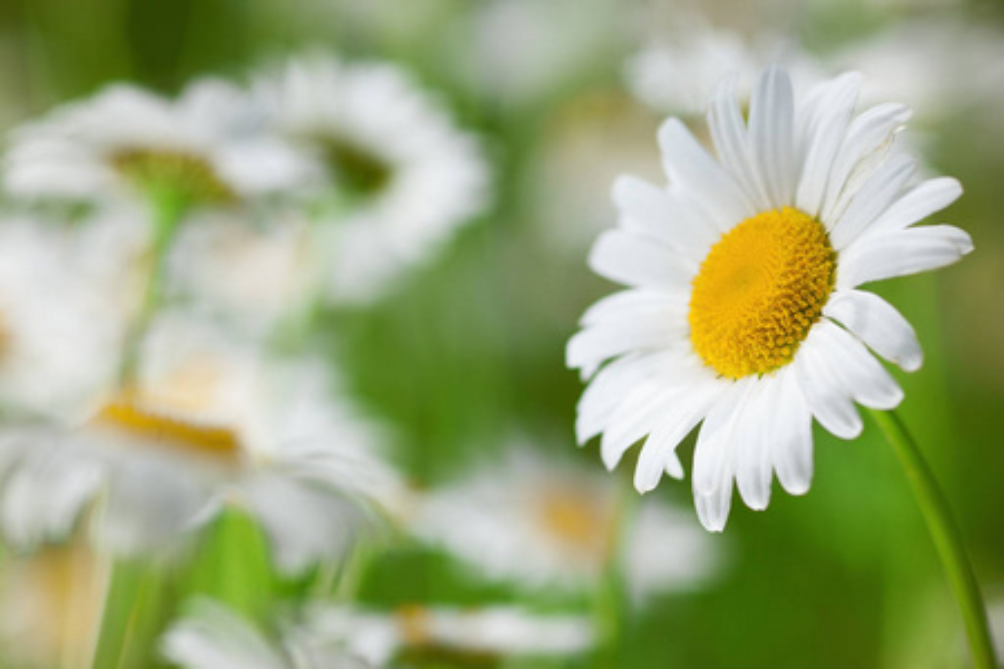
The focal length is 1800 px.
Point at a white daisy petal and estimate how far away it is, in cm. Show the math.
Position in the image: (773, 134)
Edge pixels: (770, 68), (777, 206)
Span in pixels = sqrt((777 - 770)^2 + (206 - 68)^2) = 138 px
True span ≈ 1.3 cm
Depth = focal length * true span / span in pixels = 1800 * 1.3 / 138 = 17.0 cm
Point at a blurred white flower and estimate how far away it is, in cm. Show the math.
Position in the image: (561, 527)
Edge pixels: (420, 502), (715, 556)
Span in pixels = sqrt((715 - 420)^2 + (556 - 502)^2) = 300 px
True span ≈ 4.7 cm
Depth = focal length * true span / span in pixels = 1800 * 4.7 / 300 = 28.2 cm
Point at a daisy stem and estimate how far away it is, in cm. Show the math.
Position in the image: (155, 273)
Edge pixels: (126, 384), (172, 190)
Span in pixels = sqrt((172 - 126)^2 + (384 - 190)^2) = 199 px
True span ≈ 2.7 cm
Depth = focal length * true span / span in pixels = 1800 * 2.7 / 199 = 24.4 cm
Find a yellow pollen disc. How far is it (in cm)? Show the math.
Position in the image: (761, 293)
Edge pixels: (715, 369), (808, 217)
Span in pixels = sqrt((808 - 715)^2 + (369 - 217)^2) = 178 px
True span ≈ 1.7 cm
Depth = focal length * true span / span in pixels = 1800 * 1.7 / 178 = 17.2 cm
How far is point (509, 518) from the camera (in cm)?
28.5
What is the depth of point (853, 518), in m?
0.318
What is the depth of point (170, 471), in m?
0.191
